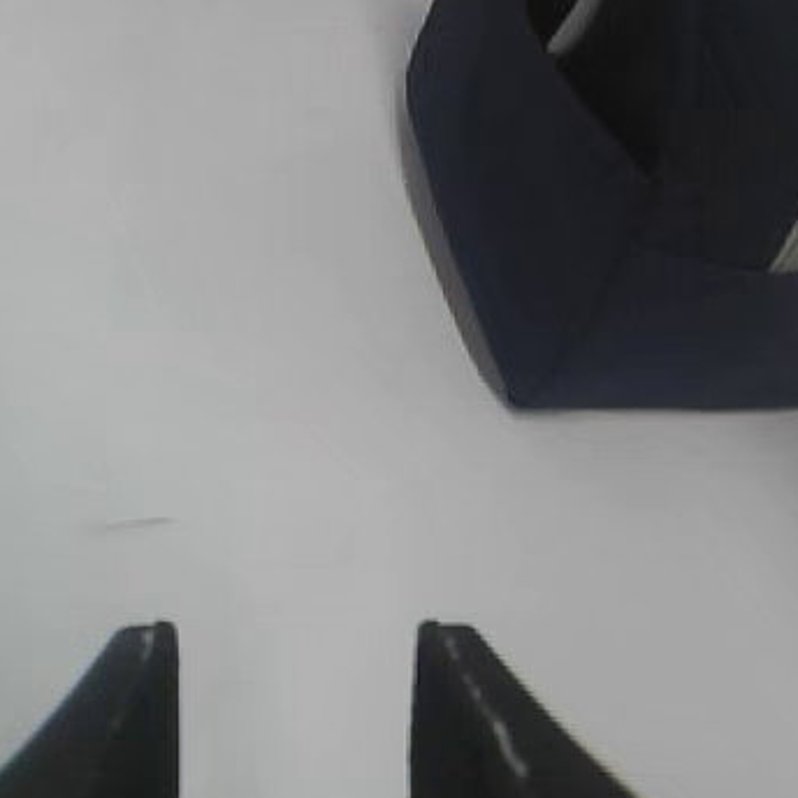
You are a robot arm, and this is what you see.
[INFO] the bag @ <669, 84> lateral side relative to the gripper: right
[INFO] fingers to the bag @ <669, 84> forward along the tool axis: 10.9 in
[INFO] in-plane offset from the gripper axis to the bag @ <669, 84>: right by 5.0 in / up by 1.6 in
